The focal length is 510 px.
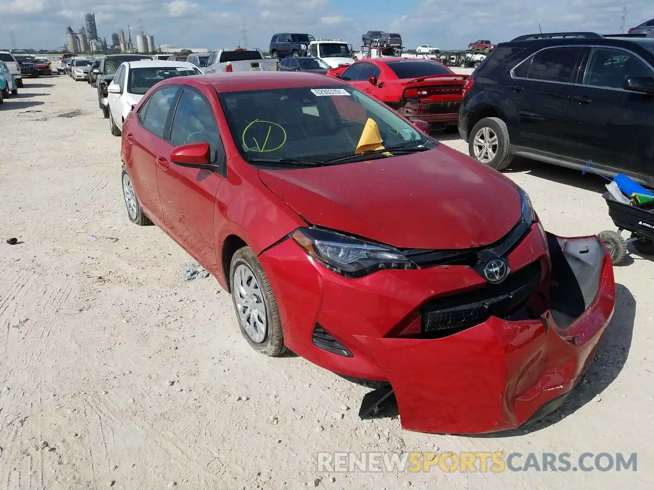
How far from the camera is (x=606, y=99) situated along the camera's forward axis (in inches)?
233

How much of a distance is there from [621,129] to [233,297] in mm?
4905

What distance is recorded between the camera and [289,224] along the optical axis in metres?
2.69

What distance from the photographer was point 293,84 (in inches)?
156

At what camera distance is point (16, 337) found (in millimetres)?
3604

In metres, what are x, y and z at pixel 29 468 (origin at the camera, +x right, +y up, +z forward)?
(-1.46, -1.10, 2.49)

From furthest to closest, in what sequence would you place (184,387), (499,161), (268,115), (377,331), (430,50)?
1. (430,50)
2. (499,161)
3. (268,115)
4. (184,387)
5. (377,331)

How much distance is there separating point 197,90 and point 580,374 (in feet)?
10.5

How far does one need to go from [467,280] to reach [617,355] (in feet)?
4.82

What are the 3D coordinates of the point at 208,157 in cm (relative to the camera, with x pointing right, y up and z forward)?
(-79, 58, 336)

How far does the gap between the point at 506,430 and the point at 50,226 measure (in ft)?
17.3

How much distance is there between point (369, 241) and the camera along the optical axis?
254cm

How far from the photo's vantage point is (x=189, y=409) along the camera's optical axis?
287 cm

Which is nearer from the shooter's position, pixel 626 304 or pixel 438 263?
pixel 438 263

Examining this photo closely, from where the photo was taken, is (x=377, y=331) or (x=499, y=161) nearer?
(x=377, y=331)

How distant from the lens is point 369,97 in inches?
168

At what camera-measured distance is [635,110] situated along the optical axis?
5609 millimetres

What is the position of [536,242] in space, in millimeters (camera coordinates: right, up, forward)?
(1171, 13, 2834)

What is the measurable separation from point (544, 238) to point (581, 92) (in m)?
4.16

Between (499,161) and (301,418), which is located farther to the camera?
(499,161)

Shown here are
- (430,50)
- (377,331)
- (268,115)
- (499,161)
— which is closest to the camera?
(377,331)

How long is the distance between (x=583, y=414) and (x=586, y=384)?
27cm

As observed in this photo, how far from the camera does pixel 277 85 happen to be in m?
3.90
